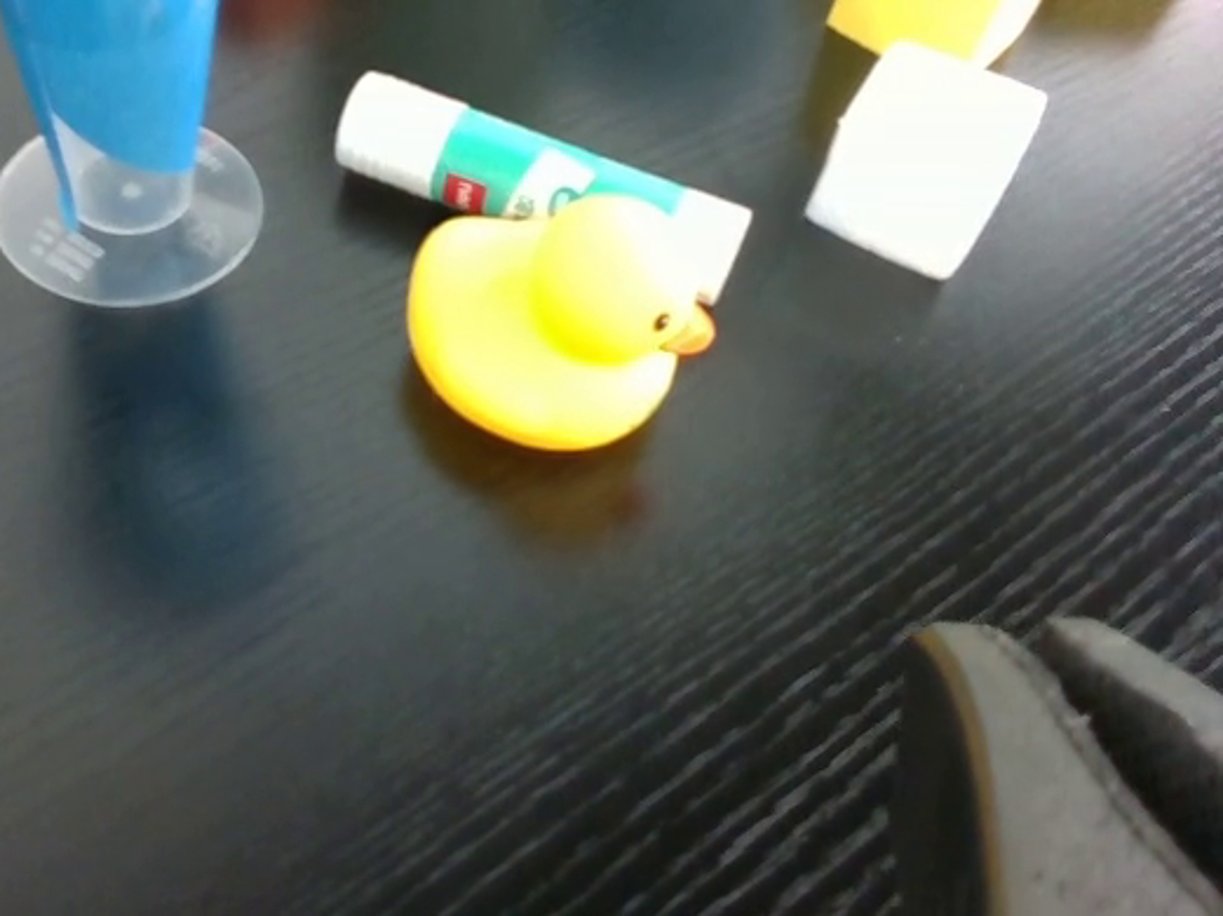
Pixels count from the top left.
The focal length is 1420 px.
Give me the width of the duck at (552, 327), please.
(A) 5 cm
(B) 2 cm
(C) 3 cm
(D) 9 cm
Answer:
A
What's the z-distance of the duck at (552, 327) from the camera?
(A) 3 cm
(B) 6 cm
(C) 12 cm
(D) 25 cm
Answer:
D
